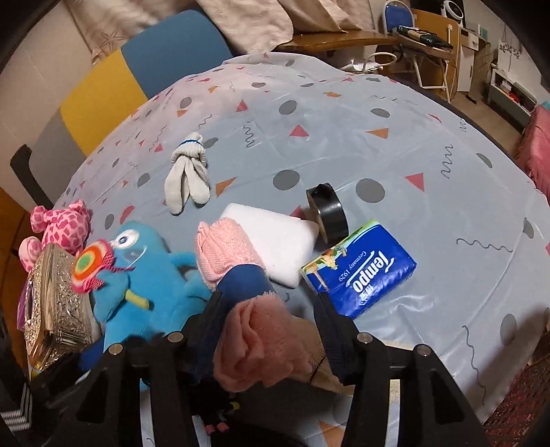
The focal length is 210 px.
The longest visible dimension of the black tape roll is 4.7 cm.
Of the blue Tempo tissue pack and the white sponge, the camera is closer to the blue Tempo tissue pack.
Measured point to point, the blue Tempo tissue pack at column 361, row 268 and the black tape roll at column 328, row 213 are 4.5 cm apart.
